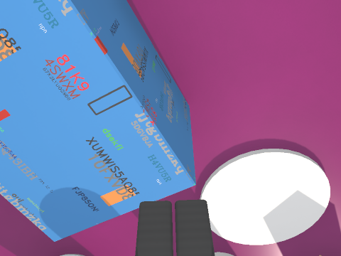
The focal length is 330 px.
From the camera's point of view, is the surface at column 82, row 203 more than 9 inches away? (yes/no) No.
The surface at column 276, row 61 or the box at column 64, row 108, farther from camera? The surface at column 276, row 61.
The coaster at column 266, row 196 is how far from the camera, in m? 0.241 meters.
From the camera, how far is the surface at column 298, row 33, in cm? 18.1 centimeters.
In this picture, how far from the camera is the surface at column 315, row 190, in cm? 23.8 centimeters.
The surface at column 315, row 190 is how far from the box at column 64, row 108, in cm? 18.9 centimeters.
